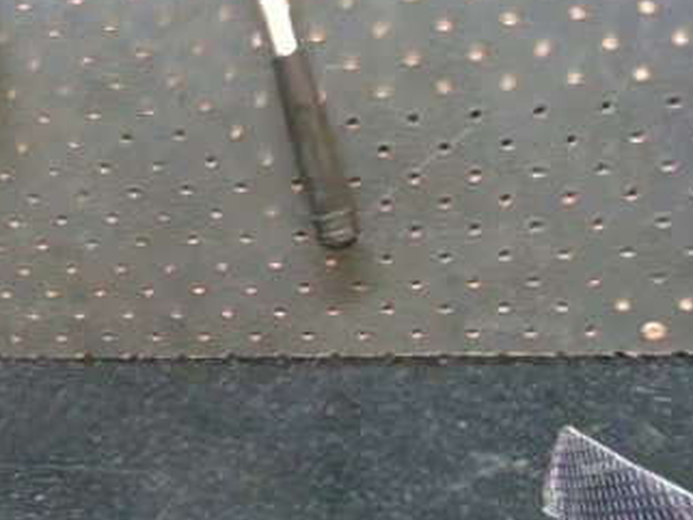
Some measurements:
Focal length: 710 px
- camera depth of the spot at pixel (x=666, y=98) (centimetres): 30
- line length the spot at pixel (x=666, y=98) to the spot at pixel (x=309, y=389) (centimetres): 19
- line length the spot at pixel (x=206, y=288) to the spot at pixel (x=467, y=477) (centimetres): 14
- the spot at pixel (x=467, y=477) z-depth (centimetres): 30
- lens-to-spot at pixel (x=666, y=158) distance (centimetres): 32
